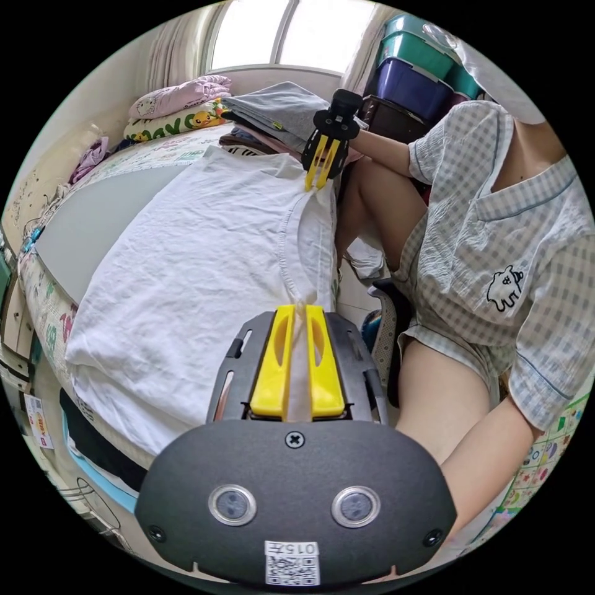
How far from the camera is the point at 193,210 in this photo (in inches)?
9.80

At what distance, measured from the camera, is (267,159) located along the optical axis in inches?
14.85

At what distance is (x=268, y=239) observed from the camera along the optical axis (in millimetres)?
238

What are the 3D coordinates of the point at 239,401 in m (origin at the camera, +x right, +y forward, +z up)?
(-0.024, 0.061, -0.040)

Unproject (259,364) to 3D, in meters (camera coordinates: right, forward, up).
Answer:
(-0.019, 0.078, -0.029)

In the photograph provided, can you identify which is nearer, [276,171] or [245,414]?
[245,414]

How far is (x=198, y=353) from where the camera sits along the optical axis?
0.155 metres

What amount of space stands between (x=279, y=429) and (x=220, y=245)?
23.4 cm

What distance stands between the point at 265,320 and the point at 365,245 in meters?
1.124

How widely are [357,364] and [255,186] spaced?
0.374 meters

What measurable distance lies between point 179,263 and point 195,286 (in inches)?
2.02

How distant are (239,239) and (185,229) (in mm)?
101

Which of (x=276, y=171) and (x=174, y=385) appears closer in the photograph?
(x=174, y=385)

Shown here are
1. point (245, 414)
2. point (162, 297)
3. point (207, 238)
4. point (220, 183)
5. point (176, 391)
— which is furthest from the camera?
point (220, 183)

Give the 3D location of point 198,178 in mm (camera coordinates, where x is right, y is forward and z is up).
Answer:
(-240, 307, 294)

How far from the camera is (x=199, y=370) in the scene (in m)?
0.148

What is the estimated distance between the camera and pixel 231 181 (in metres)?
0.308

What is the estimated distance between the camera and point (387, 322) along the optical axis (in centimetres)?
46.9

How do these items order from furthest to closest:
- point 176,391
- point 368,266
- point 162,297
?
point 368,266 > point 162,297 > point 176,391

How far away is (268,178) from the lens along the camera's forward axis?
0.335 m

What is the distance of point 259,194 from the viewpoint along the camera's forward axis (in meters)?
0.293

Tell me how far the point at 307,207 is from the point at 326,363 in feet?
0.946

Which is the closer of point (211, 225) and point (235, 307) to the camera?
point (235, 307)
